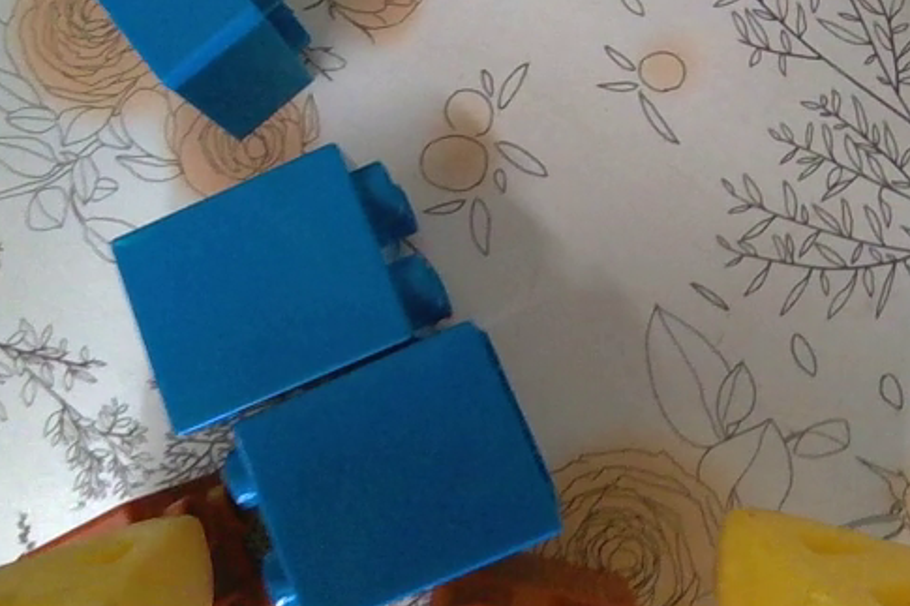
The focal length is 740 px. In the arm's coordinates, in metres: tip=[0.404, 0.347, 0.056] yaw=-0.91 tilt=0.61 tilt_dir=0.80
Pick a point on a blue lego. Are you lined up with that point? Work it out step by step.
Blue lego: at (396, 477)
Spot straight below the gripper: (467, 538)
Offset right in the picture ≈ -0.010 m
Offset up in the picture ≈ 0.008 m
Picture right, in the arm's axes = (cos(yaw), sin(yaw)) = (cos(-0.91), sin(-0.91)) = (0.614, -0.790)
Picture up, in the arm's axes = (-sin(yaw), cos(yaw)) = (0.790, 0.614)
Move = offset right × picture right + offset up × picture up = -0.010 × (0.614, -0.790) + 0.008 × (0.790, 0.614) = (0.000, 0.013) m
New position = tip + move = (0.404, 0.347) + (0.000, 0.013) = (0.404, 0.360) m
Length of the move = √(0.000² + 0.013²) = 0.013 m
Lined up (within 0.02 m)? 0.013 < 0.02, so yes
